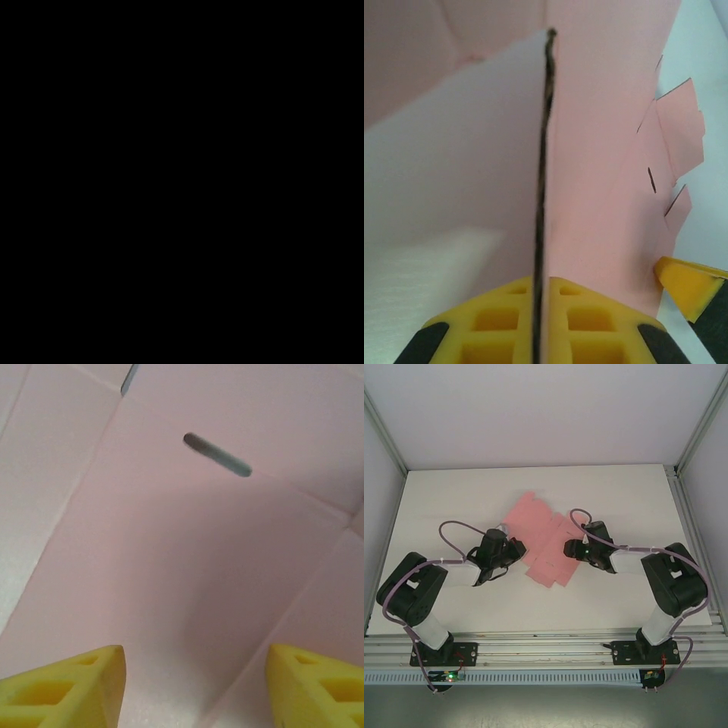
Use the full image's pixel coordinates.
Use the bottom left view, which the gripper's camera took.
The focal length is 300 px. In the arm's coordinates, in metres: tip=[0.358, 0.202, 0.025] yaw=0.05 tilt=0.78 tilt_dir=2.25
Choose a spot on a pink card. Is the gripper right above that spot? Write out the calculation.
Pink card: at (182, 552)
Spot straight below the gripper: (219, 650)
Error right in the picture ≈ -0.015 m
Error up in the picture ≈ 0.035 m
Picture right, in the arm's axes = (cos(yaw), sin(yaw)) = (cos(0.05), sin(0.05)) = (0.999, 0.050)
Picture up, in the arm's axes = (-sin(yaw), cos(yaw)) = (-0.050, 0.999)
Move = error right × picture right + error up × picture up = -0.015 × (0.999, 0.050) + 0.035 × (-0.050, 0.999) = (-0.017, 0.034) m
New position = tip + move = (0.358, 0.202) + (-0.017, 0.034) = (0.341, 0.236) m
Distance to move = √((-0.017)² + 0.034²) = 0.038 m
Lined up (within 0.02 m)? 0.038 ≥ 0.02, so no
